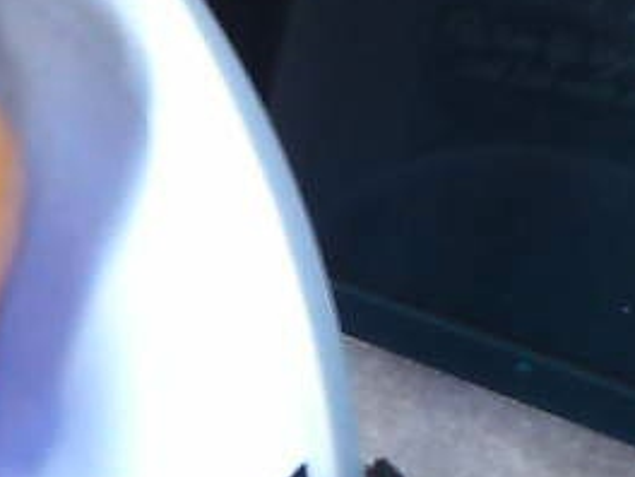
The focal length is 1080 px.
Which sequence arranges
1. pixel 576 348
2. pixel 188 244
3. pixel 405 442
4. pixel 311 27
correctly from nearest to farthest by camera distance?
pixel 188 244
pixel 576 348
pixel 405 442
pixel 311 27

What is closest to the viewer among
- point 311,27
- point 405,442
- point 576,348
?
point 576,348

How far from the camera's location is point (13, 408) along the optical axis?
15.7 cm

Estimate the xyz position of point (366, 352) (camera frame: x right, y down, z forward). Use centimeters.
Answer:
(1.2, 2.7, 25.2)

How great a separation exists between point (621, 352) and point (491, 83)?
0.217ft

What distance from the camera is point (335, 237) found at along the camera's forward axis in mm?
257

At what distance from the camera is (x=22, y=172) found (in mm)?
151

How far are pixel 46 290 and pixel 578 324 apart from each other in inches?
4.54

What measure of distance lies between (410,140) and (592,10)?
5.0cm

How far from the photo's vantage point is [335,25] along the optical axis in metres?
0.27

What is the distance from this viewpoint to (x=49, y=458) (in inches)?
6.05

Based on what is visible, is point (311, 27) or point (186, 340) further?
point (311, 27)

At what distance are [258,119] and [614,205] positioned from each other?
0.14 metres

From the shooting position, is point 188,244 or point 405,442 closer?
point 188,244

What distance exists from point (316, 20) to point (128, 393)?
0.486 ft

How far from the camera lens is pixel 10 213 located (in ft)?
0.49

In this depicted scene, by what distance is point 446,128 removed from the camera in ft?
0.80

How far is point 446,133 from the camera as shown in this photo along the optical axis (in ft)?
0.80

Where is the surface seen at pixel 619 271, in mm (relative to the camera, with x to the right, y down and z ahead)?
(61, 7, 218)

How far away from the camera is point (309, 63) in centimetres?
26.8

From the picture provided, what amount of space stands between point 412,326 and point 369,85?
5.9 centimetres

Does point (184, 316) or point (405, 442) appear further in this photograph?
point (405, 442)

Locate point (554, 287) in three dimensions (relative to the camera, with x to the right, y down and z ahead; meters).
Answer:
(0.050, 0.010, 0.225)
